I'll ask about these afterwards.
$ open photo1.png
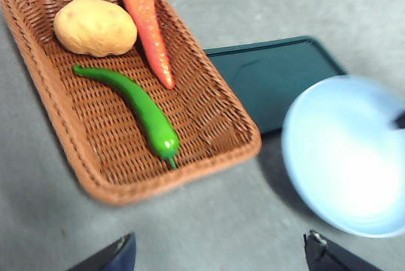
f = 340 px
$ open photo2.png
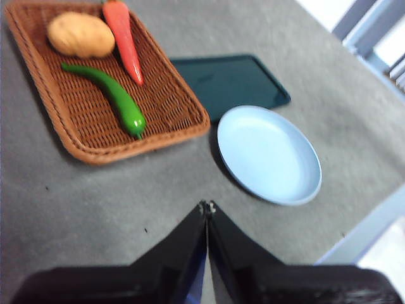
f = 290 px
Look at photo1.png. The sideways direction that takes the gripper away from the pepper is right.
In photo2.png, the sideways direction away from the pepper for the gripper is right.
